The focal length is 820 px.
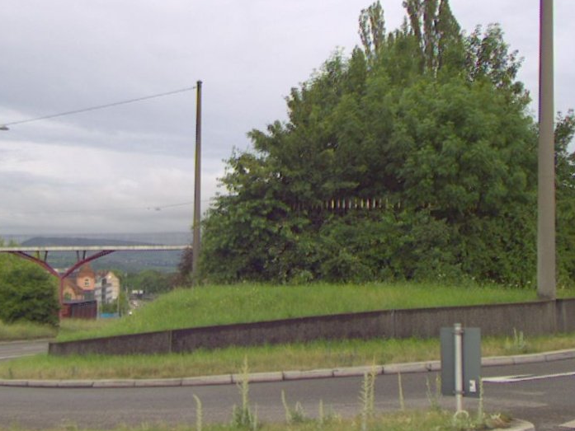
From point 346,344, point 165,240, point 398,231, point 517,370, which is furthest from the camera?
point 165,240

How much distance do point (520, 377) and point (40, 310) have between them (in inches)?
1937

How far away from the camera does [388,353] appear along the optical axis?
1714cm

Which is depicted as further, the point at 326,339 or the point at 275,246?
the point at 275,246

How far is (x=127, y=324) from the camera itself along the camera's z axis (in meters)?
21.8

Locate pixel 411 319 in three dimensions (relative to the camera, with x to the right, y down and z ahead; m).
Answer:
(2.79, 2.31, 19.06)

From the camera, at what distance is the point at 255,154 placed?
29031 millimetres

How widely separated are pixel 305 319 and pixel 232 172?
412 inches

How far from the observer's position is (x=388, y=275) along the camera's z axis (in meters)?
26.2

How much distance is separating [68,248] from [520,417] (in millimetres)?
71447

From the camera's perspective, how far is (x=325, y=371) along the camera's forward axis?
16.1 m

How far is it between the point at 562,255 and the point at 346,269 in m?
6.97

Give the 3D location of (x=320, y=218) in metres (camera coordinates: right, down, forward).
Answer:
(1.07, 0.14, 28.61)

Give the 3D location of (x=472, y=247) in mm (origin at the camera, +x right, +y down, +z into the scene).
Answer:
(5702, 1006, 26489)

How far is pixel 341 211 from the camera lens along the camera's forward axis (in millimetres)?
28794

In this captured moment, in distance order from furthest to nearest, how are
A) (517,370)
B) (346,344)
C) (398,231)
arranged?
1. (398,231)
2. (346,344)
3. (517,370)

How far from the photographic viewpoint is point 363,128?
90.7 ft

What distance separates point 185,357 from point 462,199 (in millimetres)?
12366

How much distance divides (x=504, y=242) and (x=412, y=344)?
10.7 meters

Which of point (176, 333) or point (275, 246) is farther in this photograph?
point (275, 246)

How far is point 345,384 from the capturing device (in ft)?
46.6

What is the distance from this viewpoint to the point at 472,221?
26.9m

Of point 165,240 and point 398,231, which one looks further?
point 165,240
